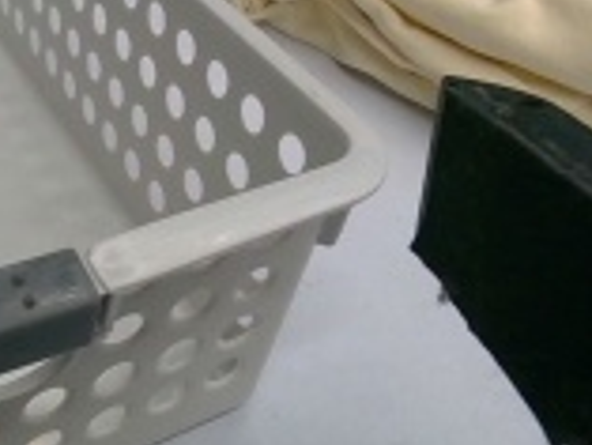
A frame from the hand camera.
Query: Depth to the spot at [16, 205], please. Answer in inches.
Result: Approximately 9.5 in
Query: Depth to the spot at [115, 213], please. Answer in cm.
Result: Approximately 24.5 cm
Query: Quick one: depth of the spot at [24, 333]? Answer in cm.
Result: Approximately 11.2 cm
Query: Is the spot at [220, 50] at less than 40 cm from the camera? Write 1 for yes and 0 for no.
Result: 1
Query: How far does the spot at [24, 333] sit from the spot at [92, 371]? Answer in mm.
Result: Approximately 43 mm
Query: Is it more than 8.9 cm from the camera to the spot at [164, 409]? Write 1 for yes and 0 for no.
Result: 1
